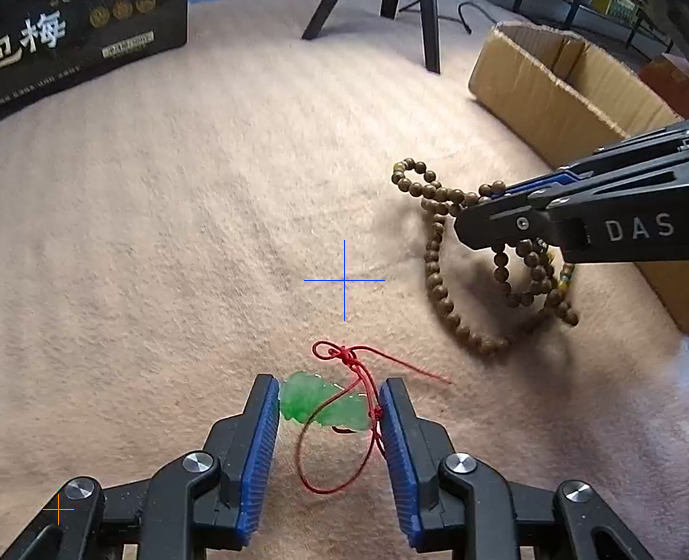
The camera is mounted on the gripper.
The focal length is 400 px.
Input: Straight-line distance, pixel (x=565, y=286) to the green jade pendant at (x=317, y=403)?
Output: 126 millimeters or so.
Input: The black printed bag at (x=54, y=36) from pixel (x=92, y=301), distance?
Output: approx 239 millimeters
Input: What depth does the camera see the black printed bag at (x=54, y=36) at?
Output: Approximately 202 millimeters.
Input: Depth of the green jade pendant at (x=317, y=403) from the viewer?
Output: 118 millimeters or so.
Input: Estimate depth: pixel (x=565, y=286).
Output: I'd say 165 millimeters.
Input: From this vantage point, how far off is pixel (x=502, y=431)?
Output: Maybe 143 millimeters.
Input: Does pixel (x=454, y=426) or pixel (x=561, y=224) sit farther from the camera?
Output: That's pixel (x=454, y=426).
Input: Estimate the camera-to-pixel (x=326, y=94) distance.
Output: Around 256 millimeters.
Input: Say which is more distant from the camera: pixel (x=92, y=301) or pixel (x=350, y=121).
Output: Farther: pixel (x=350, y=121)
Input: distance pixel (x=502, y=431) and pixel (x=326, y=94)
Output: Approximately 234 millimeters.
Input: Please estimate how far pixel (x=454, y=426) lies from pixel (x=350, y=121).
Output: They're about 191 millimeters apart.
